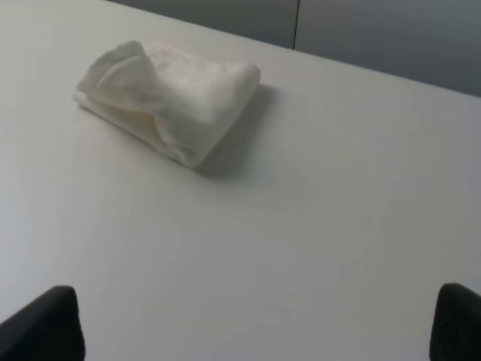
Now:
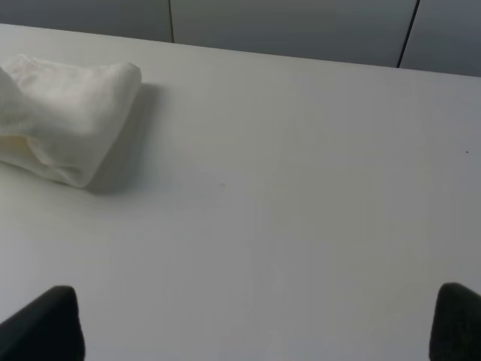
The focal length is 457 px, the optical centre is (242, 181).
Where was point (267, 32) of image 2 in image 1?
[388, 51]
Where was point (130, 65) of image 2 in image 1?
[252, 66]
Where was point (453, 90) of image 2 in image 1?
out of view
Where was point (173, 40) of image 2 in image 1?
[294, 46]
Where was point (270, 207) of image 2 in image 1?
[361, 221]
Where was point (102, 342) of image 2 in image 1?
[187, 307]
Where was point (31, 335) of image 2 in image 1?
on the gripper
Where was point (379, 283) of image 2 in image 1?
hidden
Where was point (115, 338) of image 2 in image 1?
[199, 306]
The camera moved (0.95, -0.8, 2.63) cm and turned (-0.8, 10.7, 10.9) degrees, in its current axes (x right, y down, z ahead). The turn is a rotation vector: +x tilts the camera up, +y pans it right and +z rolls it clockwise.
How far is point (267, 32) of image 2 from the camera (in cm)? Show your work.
Match in image 1: (388, 51)
Lens distortion: small
With the camera's turn undone = (388, 51) rotated by (0.8, -10.7, -10.9) degrees = (273, 32)
Shift in x = 273 - 267 = 6 px, too small to triangulate
Depth by eye ≈ 69.2 cm
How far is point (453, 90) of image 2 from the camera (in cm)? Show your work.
Match in image 1: out of view, so can't triangulate
Depth by eye ≈ 59.1 cm
